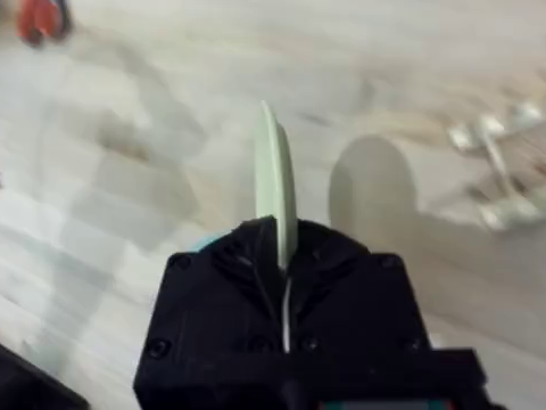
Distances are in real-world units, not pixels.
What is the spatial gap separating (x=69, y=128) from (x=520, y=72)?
48.7 cm

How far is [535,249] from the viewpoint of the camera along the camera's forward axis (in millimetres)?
314

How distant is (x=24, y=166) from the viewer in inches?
21.68

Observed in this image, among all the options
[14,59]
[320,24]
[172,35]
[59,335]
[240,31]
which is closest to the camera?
[320,24]

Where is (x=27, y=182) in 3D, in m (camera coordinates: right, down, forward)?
(-0.318, -0.029, 0.546)

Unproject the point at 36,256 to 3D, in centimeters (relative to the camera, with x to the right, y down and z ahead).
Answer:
(-29.9, 6.6, 53.5)

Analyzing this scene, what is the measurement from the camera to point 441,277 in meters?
0.341

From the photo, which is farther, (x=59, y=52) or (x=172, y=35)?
(x=59, y=52)

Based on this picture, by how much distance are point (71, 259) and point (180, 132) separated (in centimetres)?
21.3

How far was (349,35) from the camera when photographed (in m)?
0.377

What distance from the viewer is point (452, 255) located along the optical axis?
33.8 cm

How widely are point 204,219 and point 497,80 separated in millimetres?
296

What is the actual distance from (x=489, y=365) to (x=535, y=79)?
22.5cm

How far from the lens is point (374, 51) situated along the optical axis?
0.367 m

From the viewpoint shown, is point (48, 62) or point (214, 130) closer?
point (214, 130)

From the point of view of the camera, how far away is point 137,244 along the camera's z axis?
0.470 m

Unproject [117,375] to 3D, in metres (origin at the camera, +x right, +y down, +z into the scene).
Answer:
(-0.175, 0.192, 0.476)

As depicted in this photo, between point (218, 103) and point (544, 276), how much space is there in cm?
32.9

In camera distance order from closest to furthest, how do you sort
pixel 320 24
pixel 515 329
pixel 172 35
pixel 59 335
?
pixel 515 329 < pixel 320 24 < pixel 172 35 < pixel 59 335

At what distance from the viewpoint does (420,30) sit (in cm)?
35.2

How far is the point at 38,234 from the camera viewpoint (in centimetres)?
53.5

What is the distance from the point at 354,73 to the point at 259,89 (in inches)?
3.75

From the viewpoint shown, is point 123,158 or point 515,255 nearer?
point 515,255
